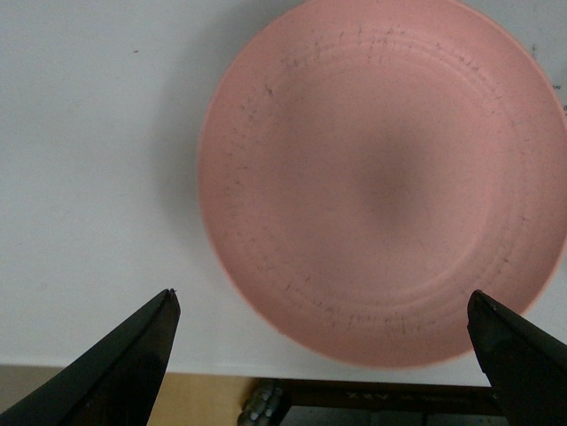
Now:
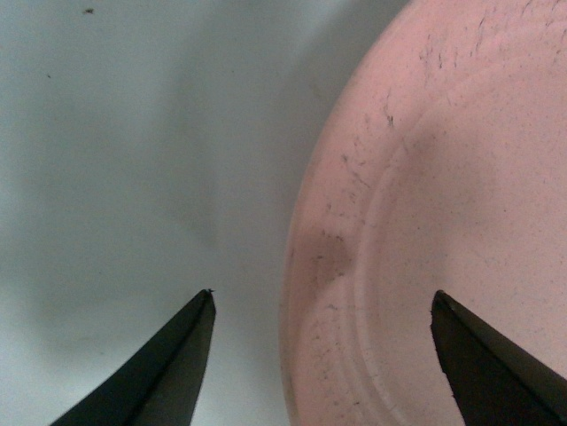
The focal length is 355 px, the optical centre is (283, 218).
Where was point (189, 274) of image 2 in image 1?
[160, 173]
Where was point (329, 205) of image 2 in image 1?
[229, 140]
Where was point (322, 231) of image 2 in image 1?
[225, 153]
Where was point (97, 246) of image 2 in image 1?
[119, 158]
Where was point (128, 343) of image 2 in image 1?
[129, 205]
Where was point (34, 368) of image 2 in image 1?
[88, 214]
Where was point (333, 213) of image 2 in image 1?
[231, 144]
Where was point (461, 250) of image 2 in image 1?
[305, 166]
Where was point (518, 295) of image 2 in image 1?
[345, 194]
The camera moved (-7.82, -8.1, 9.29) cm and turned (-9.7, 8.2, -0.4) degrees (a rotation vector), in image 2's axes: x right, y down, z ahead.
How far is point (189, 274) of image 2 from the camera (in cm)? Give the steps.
Match in image 1: (160, 173)
Lens distortion: small
Without the rotation = (160, 173) rotated by (9.7, -8.2, 0.4) degrees = (94, 104)
Shift in y = 104 − 274 = -170 px
Pixels from centre = 104 − 218 = -114 px
Depth = (focal length × move down − pixels from centre × move ahead) ÷ shift = (355 × (-8.1) − (-114) × 9.29) ÷ (-170) = (-2875.5 − (-1059.06)) ÷ (-170) = -1816.44 ÷ (-170) = 10.7 cm
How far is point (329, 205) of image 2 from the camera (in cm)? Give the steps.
Match in image 1: (229, 140)
Lens distortion: small
Without the rotation = (229, 140) rotated by (9.7, -8.2, 0.4) degrees = (172, 69)
Shift in x = 172 − 329 = -157 px
Pixels from centre = 172 − 283 = -111 px
Depth = (focal length × move right − pixels from centre × move ahead) ÷ shift = (355 × (-7.82) − (-111) × 9.29) ÷ (-157) = (-2776.1 − (-1031.19)) ÷ (-157) = -1744.91 ÷ (-157) = 11.1 cm
